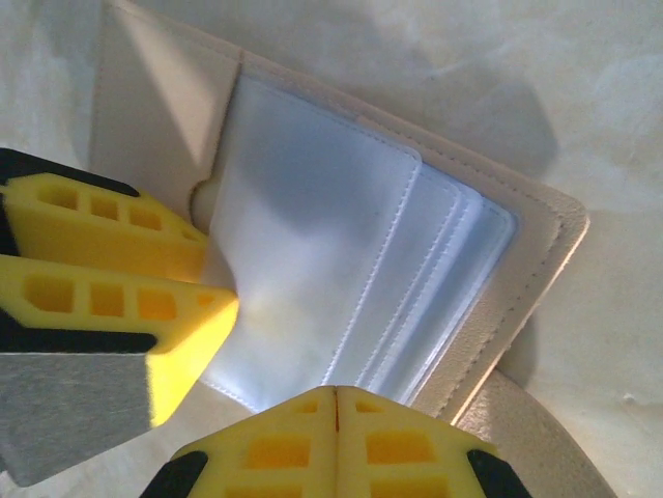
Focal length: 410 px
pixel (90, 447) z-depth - 0.104 metres.
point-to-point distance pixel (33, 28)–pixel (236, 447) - 0.246 metres.
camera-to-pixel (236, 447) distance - 0.065 metres.
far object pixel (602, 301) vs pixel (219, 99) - Pixel (219, 99).
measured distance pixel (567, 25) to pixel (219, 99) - 0.096 metres.
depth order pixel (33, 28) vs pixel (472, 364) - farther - Pixel (33, 28).
